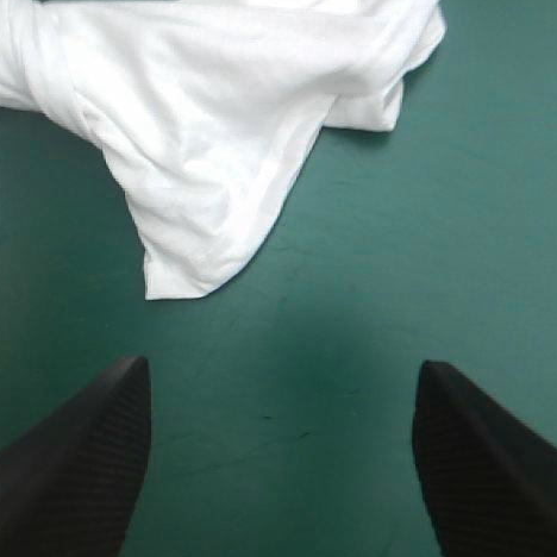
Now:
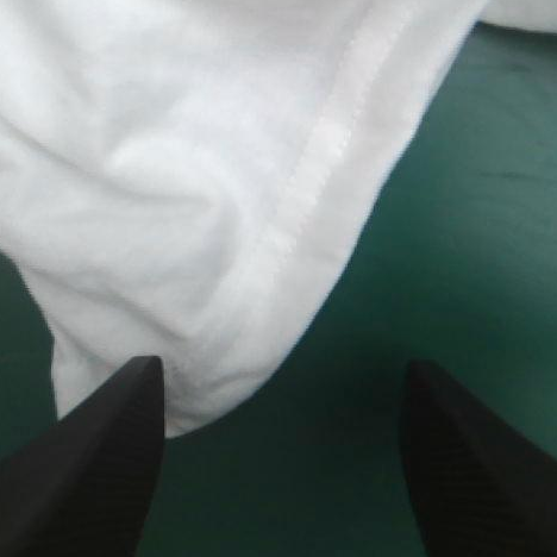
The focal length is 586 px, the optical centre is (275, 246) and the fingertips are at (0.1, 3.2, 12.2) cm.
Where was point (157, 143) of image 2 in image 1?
[201, 163]
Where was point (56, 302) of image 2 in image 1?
[151, 230]
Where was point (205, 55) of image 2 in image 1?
[220, 133]
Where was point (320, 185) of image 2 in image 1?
[265, 184]
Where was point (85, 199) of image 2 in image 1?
[170, 183]
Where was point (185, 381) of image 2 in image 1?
[209, 258]
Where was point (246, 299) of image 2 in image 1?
[235, 227]
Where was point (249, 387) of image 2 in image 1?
[236, 266]
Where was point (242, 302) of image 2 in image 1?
[233, 227]
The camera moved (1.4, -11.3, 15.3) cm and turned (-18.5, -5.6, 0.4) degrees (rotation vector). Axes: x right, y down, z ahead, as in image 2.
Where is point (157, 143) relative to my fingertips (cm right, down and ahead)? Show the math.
Match in image 1: (201, 163)
Lens distortion: small
Without the rotation = (201, 163) rotated by (18.5, 5.6, -0.4) degrees = (253, -45)
Shift in y = -45 - 143 = -188 px
Pixels from centre = -45 - 246 = -291 px
Depth = (focal length × move down - pixels from centre × move ahead) / shift = (586 × (-11.3) - (-291) × 15.3) / (-188) = (-6621.8 - (-4452.3)) / (-188) = -2169.5 / (-188) = 11.5 cm
Right of the camera = (x - centre x) × depth / focal length = (157 - 275) × 11.5 / 586 = -2.3 cm
Down from the camera = (y - centre y) × depth / focal length = (143 - 246) × 11.5 / 586 = -2.0 cm
Offset = (right, down, depth) - fingertips = (-2.3, -2.0, 11.5) - (0.1, 3.2, 12.2) = (-2.4, -5.2, -0.7) cm
Between the fingers? no
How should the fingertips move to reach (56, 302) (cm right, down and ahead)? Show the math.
Match in image 1: (151, 230)
Lens distortion: small
Without the rotation = (151, 230) rotated by (18.5, 5.6, -0.4) degrees = (204, 34)
Shift in y = 34 - 302 = -268 px
Pixels from centre = 34 - 246 = -212 px
Depth = (focal length × move down - pixels from centre × move ahead) / shift = (586 × (-11.3) - (-212) × 15.3) / (-268) = (-6621.8 - (-3243.6)) / (-268) = -3378.2 / (-268) = 12.6 cm
Right of the camera = (x - centre x) × depth / focal length = (56 - 275) × 12.6 / 586 = -4.7 cm
Down from the camera = (y - centre y) × depth / focal length = (302 - 246) × 12.6 / 586 = 1.2 cm
Offset = (right, down, depth) - fingertips = (-4.7, 1.2, 12.6) - (0.1, 3.2, 12.2) = (-4.8, -2.0, 0.4) cm
Between the fingers? maybe
